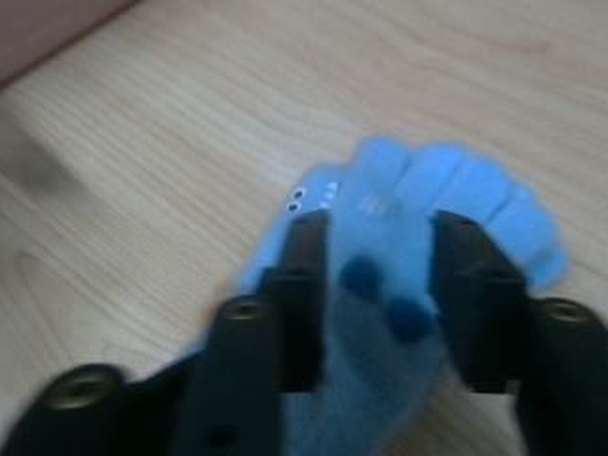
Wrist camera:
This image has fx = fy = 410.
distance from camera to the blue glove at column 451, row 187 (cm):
14
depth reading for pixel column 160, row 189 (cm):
18
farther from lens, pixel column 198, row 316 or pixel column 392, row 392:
pixel column 198, row 316
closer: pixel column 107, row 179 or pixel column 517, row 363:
pixel column 517, row 363
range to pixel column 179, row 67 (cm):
22
